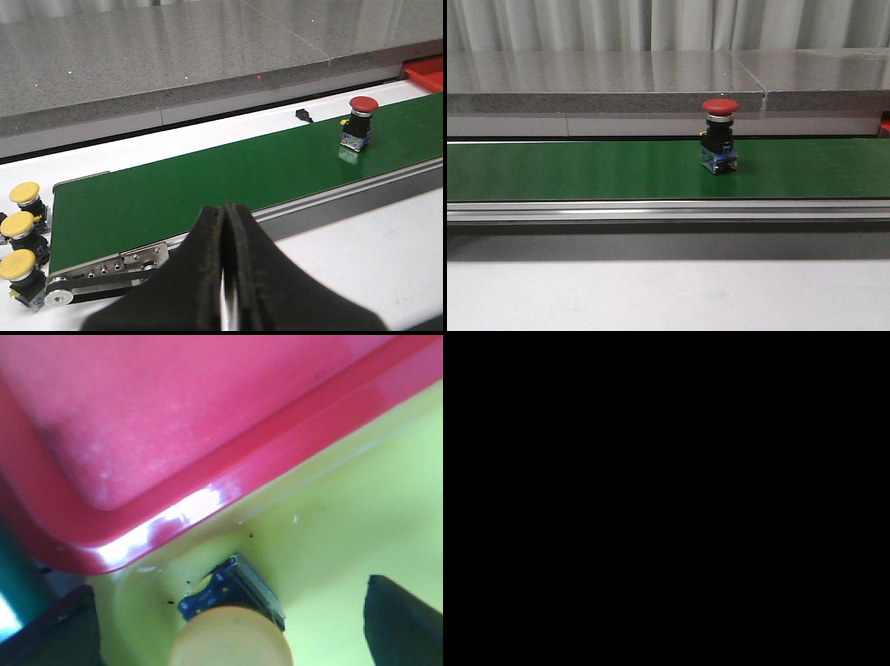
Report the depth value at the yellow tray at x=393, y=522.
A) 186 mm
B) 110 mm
A)
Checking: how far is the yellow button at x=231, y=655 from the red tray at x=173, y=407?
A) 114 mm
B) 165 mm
A)
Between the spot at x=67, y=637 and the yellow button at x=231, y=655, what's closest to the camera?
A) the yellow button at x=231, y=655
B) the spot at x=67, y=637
B)
